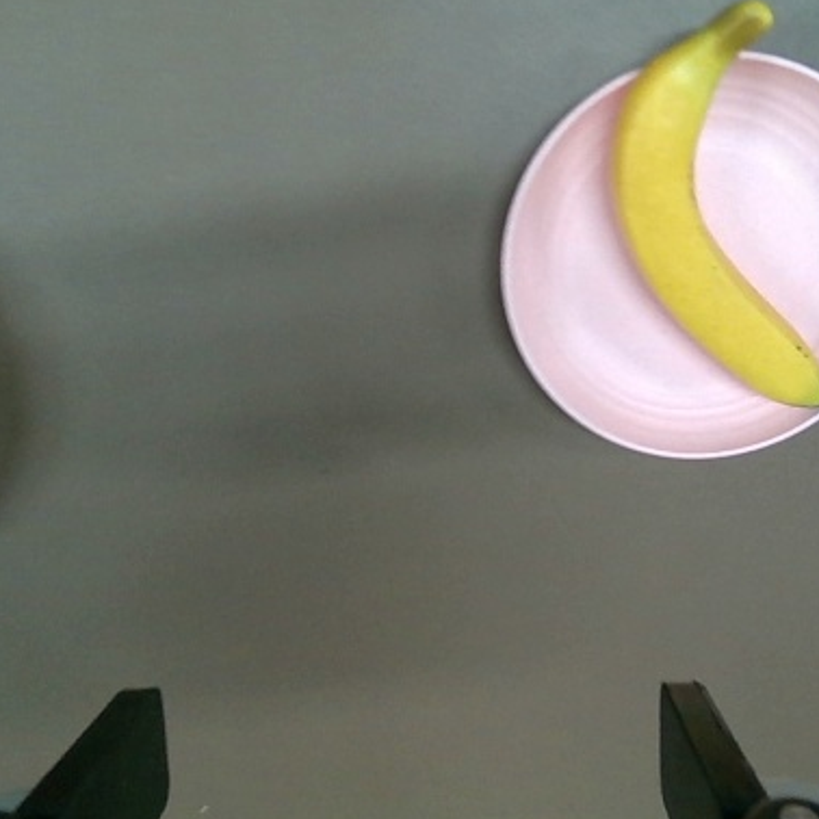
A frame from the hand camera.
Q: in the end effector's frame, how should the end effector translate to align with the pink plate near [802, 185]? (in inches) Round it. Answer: 7 right, then 5 up
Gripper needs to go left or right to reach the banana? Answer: right
